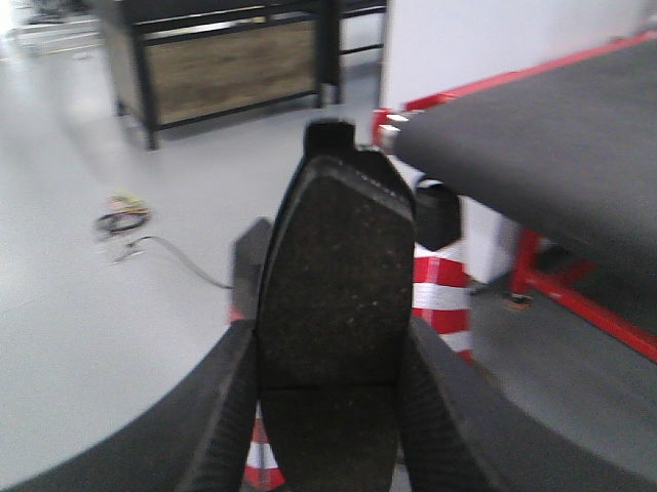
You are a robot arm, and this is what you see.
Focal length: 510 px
[request] Depth estimate for pixel column 447, row 441, please.
[reply] 0.08 metres
[request] Does pixel column 553, row 129 appear closer to the camera than pixel column 625, row 474 in this picture? (Y/N)
[reply] N
[request] Tell me the distance between pixel column 553, row 129 and pixel column 571, row 405.
[reply] 0.85 metres
